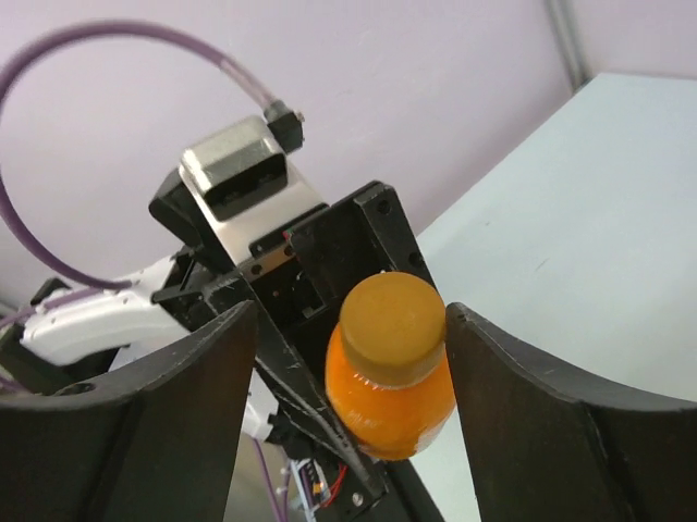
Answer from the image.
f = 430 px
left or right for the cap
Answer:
Right
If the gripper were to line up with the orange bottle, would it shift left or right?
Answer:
Right
